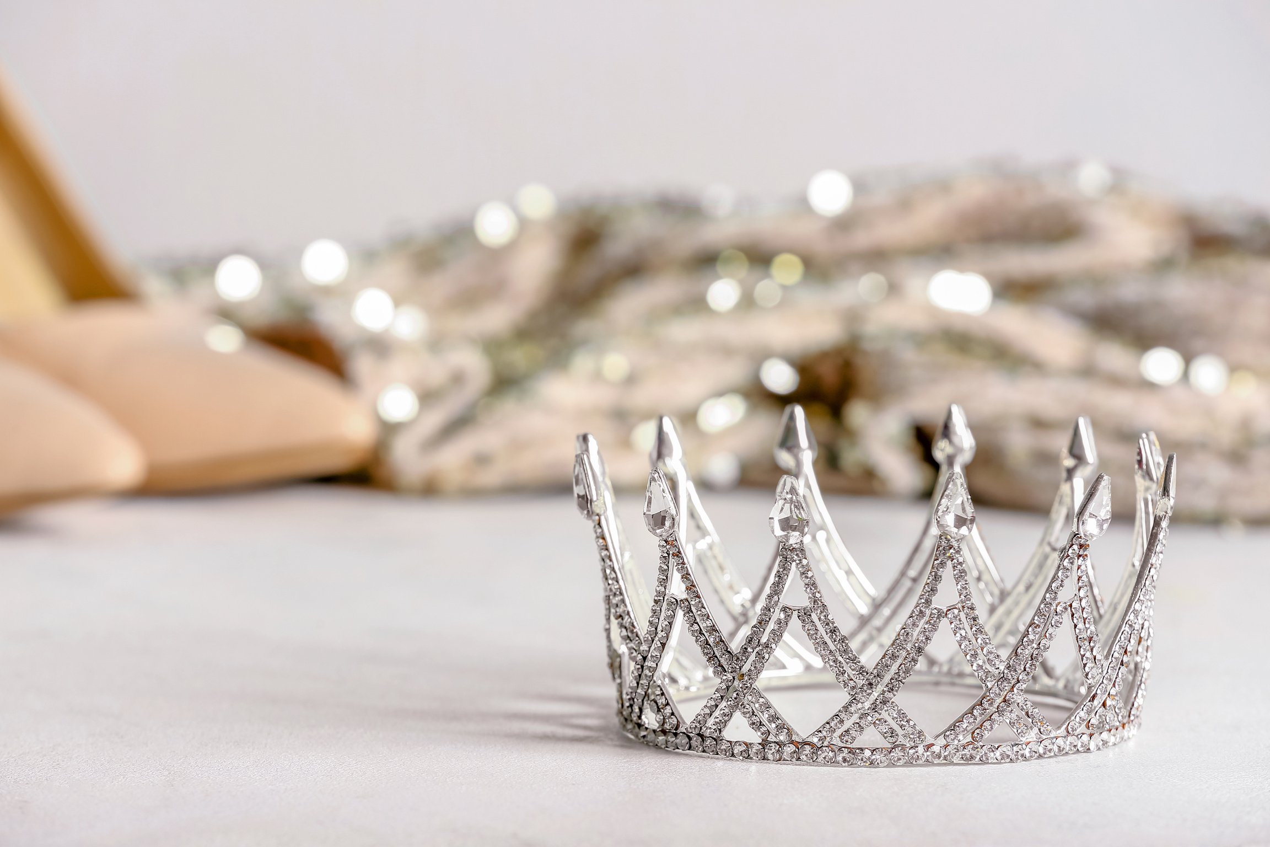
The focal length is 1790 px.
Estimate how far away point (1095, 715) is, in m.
0.46
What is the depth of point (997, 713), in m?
0.45
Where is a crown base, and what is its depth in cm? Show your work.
Pixel: (884, 752)
Edges: (629, 736), (1135, 733)
Size in pixels = sqrt((1135 - 629)**2 + (736 - 733)**2) = 506 px
Real size ~ 12.7 cm
Depth = focal length * real size / size in pixels = 1790 * 12.7 / 506 = 44.9 cm
